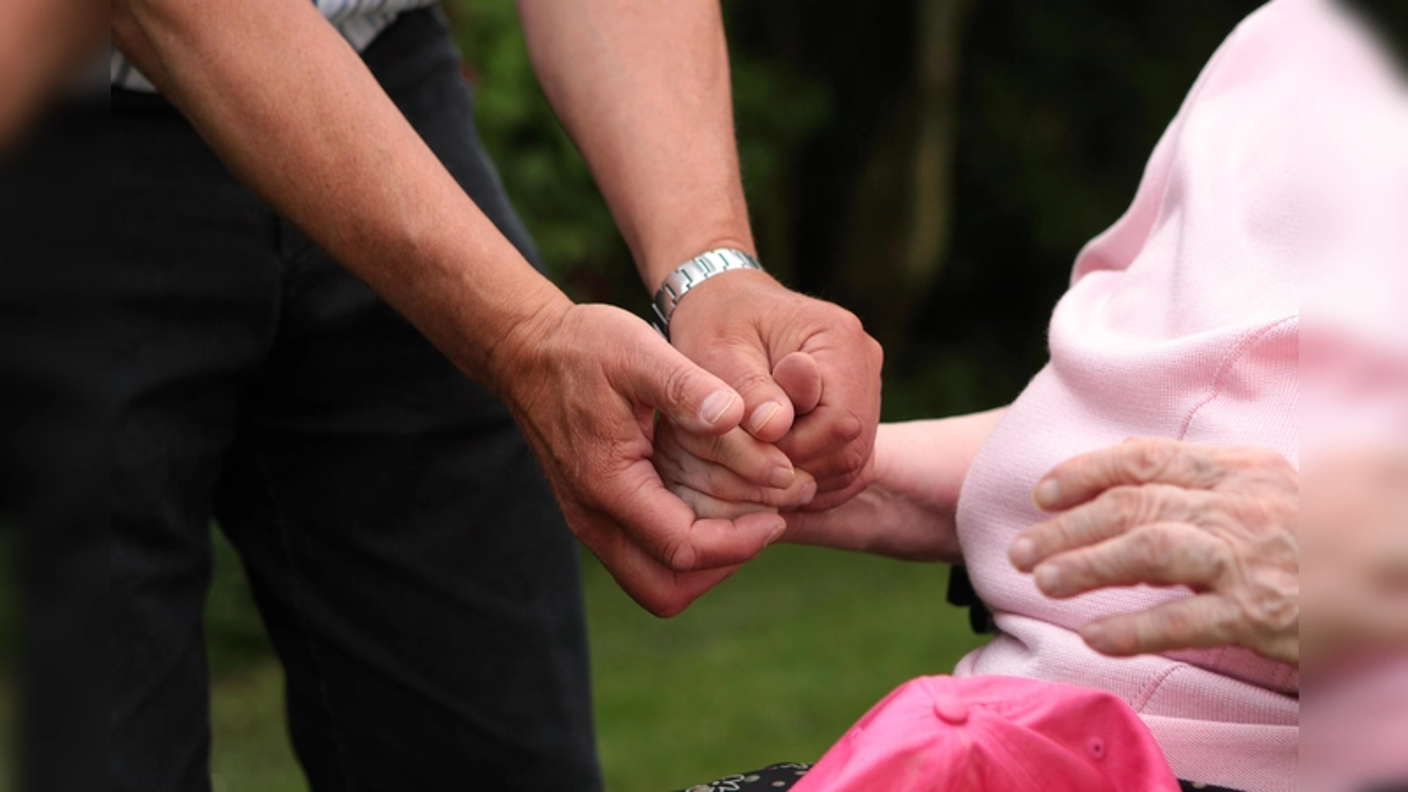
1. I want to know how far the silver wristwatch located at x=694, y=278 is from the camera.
Along the camera's viewing axis, the silver wristwatch located at x=694, y=278 is 115.8 centimetres out.
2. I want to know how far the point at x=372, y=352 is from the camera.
Along the camera's viewing axis, the point at x=372, y=352 is 123.9 centimetres out.
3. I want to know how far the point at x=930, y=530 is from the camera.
Along the camera's viewing axis, the point at x=930, y=530 is 116.7 centimetres out.
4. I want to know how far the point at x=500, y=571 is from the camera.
Along the camera's viewing axis, the point at x=500, y=571 is 127.2 centimetres out.
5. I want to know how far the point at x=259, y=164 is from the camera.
Along the camera's viewing axis, the point at x=259, y=164 is 103.4 centimetres out.
